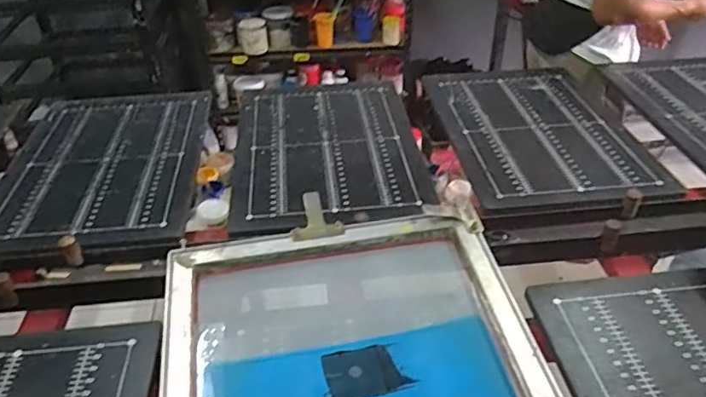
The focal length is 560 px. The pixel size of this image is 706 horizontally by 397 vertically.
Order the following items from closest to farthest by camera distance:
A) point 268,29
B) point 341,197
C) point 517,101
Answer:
point 341,197 < point 517,101 < point 268,29

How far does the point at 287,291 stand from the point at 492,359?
0.32 metres

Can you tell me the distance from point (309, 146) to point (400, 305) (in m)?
0.55

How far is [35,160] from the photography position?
4.240 feet

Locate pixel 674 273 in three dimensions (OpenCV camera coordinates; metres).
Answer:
(0.528, 0.124, 0.912)

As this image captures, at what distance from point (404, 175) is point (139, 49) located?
153.0cm

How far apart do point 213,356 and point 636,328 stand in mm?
607

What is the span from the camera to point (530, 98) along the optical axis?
1.44m

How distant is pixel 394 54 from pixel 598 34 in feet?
3.97

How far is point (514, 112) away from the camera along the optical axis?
138.4 centimetres

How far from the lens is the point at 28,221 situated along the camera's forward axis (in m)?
1.10

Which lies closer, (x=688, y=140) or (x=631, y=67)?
(x=688, y=140)

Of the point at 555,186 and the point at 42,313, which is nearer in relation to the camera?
the point at 42,313

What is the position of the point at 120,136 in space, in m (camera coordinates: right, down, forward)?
(-0.573, -0.151, 1.386)

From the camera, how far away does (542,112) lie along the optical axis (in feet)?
4.53

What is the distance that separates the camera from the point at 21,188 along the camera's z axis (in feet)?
3.91

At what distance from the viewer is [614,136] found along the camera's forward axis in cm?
128.6

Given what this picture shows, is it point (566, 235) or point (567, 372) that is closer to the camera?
point (567, 372)

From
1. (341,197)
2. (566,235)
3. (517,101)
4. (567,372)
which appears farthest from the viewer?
(517,101)

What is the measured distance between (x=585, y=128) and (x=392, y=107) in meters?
0.47

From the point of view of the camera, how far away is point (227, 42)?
2.52 meters

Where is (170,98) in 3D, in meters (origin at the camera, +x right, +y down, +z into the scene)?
(-0.490, -0.268, 1.519)

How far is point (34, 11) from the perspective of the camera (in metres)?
2.51
